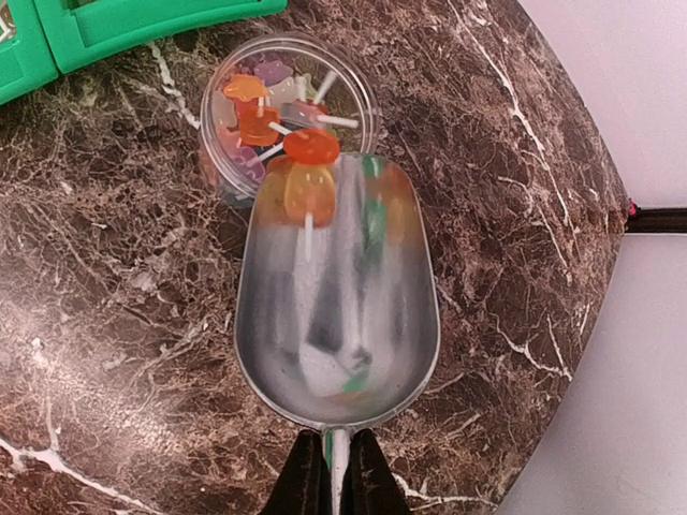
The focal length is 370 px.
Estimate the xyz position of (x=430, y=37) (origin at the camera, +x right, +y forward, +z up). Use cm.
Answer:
(8.1, 26.0, 18.3)

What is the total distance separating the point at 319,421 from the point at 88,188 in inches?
6.81

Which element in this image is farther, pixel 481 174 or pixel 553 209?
pixel 553 209

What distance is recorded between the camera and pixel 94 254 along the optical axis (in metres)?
0.171

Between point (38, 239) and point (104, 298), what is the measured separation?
0.052 meters

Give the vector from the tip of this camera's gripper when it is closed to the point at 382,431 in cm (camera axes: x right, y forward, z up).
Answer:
(3.6, 15.8, -7.7)

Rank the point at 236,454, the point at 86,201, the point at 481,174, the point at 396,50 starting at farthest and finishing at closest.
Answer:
the point at 481,174
the point at 396,50
the point at 236,454
the point at 86,201

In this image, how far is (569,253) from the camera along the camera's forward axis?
0.349 metres

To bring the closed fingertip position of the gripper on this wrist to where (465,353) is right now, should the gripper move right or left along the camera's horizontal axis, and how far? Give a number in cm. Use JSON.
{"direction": "right", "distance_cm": 10.8}

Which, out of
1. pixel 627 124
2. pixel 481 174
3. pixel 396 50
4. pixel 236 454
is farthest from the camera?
pixel 627 124

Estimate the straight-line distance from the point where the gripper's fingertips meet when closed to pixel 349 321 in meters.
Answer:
0.035

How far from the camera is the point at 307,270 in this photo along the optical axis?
104mm

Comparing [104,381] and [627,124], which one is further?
[627,124]

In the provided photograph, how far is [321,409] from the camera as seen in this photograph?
8.8cm

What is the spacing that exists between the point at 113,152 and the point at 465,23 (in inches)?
12.21

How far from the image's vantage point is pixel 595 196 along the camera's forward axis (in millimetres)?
377

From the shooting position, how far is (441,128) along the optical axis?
265 mm

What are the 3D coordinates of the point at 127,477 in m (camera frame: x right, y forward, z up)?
(-0.129, 0.176, -0.137)

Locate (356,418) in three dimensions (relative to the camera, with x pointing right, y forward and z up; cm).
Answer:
(0.6, 8.7, -4.1)

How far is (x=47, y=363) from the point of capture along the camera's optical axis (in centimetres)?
15.8

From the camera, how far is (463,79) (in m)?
0.275

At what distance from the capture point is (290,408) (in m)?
0.087

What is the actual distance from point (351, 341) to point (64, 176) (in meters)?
0.178

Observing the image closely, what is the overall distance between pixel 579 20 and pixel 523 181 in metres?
0.242

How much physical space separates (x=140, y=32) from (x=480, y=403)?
0.361 metres

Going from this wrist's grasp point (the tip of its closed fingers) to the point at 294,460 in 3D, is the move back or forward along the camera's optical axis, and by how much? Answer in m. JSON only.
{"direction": "back", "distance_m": 0.022}

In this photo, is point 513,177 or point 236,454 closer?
point 236,454
